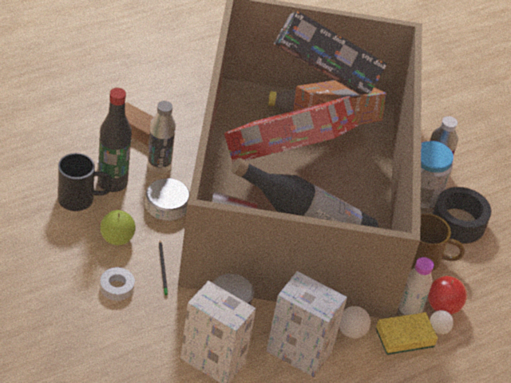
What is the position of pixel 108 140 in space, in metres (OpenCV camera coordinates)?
(-0.273, -0.095, 2.349)

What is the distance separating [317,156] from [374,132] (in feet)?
0.498

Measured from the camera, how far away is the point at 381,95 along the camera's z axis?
2.526 metres

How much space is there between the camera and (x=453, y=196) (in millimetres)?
2497

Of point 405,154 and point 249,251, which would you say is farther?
point 405,154

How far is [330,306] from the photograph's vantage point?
2.111 metres

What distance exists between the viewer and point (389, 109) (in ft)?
8.879

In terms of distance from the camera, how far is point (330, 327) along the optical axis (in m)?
2.119

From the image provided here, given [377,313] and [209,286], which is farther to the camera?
[377,313]

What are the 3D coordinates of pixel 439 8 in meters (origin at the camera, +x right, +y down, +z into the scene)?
(0.433, -0.432, 2.983)

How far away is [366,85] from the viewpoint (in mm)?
2435

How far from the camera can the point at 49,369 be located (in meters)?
2.144

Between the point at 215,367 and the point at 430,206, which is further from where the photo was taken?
the point at 430,206

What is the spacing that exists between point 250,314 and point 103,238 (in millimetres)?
409

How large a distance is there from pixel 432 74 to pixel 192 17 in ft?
1.811

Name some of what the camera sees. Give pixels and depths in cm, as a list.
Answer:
- bottle (301, 196): 229.3 cm

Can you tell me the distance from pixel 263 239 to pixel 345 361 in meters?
0.264

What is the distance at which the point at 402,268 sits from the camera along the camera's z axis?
2208 mm
